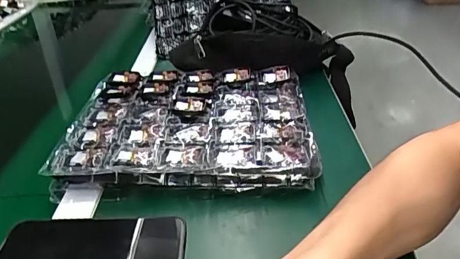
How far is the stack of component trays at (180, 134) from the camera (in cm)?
53.5
